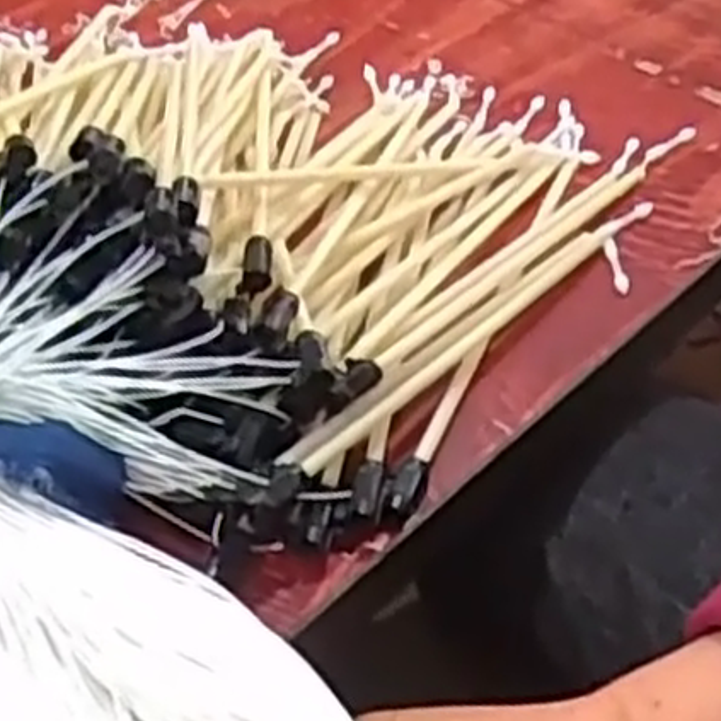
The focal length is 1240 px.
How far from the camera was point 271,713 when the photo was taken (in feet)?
1.176

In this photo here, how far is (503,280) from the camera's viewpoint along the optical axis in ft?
1.574

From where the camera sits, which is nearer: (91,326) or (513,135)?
(91,326)

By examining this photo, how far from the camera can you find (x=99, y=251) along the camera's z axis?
404 mm

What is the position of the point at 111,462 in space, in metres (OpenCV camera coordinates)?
(-0.080, 0.033, 0.402)

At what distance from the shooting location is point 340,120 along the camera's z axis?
576mm

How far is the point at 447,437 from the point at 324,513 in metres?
0.058

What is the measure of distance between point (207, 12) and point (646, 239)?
0.915 ft

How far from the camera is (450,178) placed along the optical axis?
20.13 inches

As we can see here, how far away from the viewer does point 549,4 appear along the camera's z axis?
625 millimetres

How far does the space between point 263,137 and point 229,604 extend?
0.234 m

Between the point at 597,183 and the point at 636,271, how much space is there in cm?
5.1

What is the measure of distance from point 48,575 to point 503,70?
0.339 metres

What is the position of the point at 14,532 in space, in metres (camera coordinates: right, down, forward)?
(-0.102, 0.050, 0.369)

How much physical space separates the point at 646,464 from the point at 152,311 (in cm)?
18.9

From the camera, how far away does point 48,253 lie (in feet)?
1.355

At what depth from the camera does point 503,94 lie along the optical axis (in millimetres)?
579

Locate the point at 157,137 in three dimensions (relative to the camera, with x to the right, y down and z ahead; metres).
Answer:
(-0.077, -0.085, 0.467)

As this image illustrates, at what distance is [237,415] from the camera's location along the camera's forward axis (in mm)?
411

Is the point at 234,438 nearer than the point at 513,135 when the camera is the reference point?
Yes
